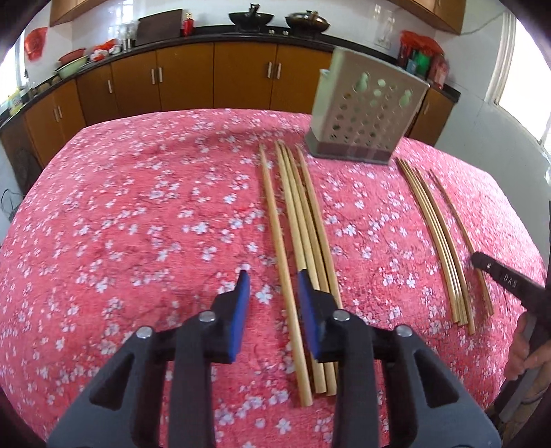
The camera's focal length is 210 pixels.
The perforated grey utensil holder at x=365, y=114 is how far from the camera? I'd estimate 0.21 m.
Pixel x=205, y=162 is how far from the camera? I'd estimate 0.22 m.
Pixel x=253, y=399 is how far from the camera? I'd estimate 0.10 m.
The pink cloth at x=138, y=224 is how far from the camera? I'd estimate 0.16 m.
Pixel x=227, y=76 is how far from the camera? I'd estimate 1.07 m.
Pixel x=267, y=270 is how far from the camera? I'd estimate 0.15 m.
